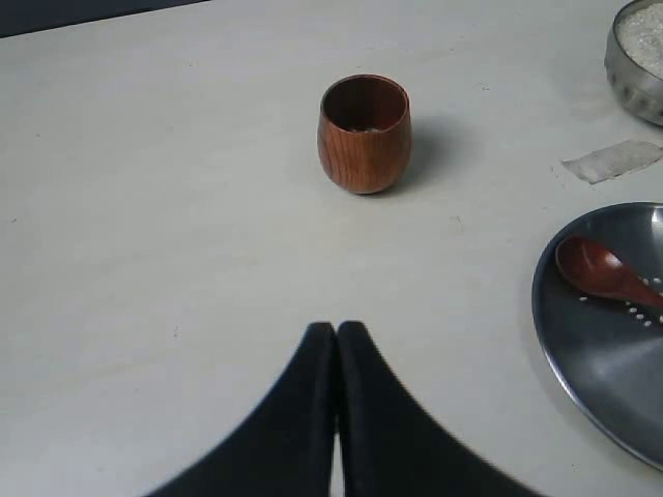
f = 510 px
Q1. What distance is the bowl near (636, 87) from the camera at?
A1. 43.8 centimeters

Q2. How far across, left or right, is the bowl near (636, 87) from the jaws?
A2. 25.9 centimeters right

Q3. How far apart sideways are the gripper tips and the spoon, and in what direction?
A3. 18.0 centimeters right

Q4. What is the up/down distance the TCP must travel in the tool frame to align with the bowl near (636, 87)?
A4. 2.8 centimeters up

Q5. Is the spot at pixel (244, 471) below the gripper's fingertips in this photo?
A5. yes

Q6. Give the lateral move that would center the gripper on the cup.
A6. 1.4 centimeters right

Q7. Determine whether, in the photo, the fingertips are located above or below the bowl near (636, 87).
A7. below

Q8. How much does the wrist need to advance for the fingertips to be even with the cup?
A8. 26.9 centimeters

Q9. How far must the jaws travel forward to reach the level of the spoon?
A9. 23.1 centimeters

